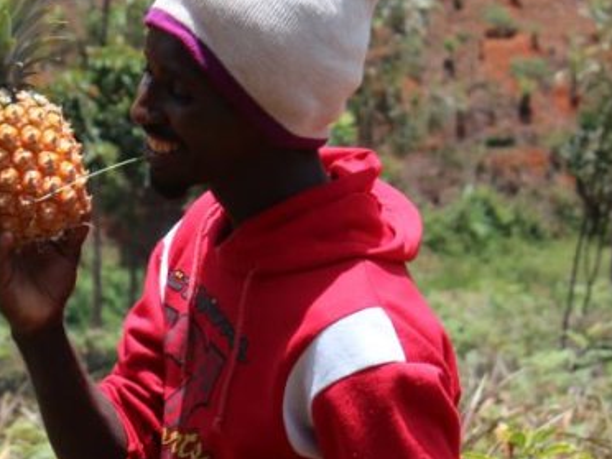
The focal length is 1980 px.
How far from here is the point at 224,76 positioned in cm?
272

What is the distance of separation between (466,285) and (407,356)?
28.9 m

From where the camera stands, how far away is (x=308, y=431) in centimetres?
270

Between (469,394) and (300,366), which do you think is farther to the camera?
(469,394)

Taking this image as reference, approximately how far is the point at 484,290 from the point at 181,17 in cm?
2611

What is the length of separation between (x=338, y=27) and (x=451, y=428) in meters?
0.57

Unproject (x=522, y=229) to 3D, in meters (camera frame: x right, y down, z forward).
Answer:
(3.83, -0.01, 35.63)

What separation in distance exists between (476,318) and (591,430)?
629 inches

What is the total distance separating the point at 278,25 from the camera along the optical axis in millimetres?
2667

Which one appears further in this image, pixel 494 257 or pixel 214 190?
pixel 494 257

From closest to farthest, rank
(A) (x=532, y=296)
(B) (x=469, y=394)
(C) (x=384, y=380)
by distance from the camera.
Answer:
(C) (x=384, y=380) < (B) (x=469, y=394) < (A) (x=532, y=296)

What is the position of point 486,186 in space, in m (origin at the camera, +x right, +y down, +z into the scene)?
(3.36, -0.81, 37.37)

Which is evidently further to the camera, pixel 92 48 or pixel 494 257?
pixel 494 257

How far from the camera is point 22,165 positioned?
2649 millimetres

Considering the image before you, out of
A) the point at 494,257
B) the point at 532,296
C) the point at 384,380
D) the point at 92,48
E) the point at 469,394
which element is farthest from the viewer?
the point at 494,257

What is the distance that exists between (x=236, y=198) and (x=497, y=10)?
127 ft

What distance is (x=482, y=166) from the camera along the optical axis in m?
38.0

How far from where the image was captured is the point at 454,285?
103 feet

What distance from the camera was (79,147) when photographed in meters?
2.90

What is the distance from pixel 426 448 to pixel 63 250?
575mm

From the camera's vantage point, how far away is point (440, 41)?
4022 centimetres

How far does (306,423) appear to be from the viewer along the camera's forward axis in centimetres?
270

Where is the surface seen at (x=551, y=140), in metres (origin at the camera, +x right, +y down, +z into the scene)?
(4.75, -1.73, 38.78)
